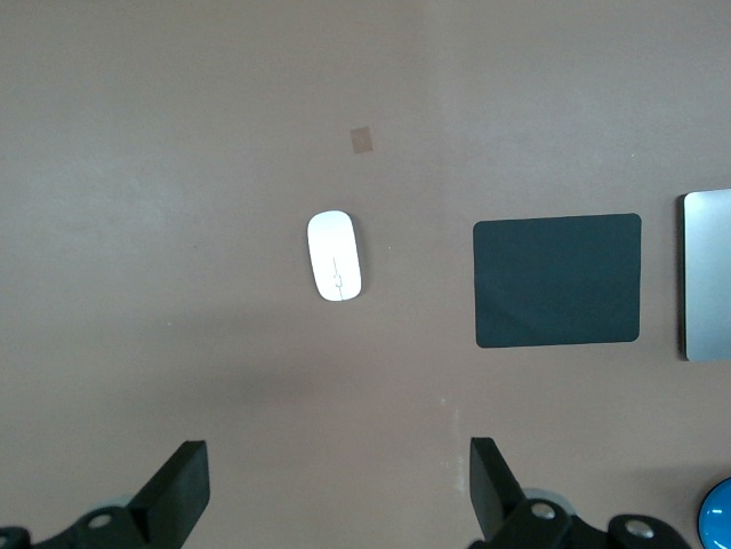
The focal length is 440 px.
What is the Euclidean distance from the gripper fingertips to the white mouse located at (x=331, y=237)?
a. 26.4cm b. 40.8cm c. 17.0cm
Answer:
b
